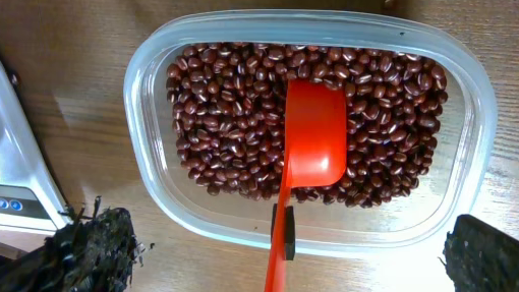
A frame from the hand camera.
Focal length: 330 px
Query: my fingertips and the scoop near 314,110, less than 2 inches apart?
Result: No.
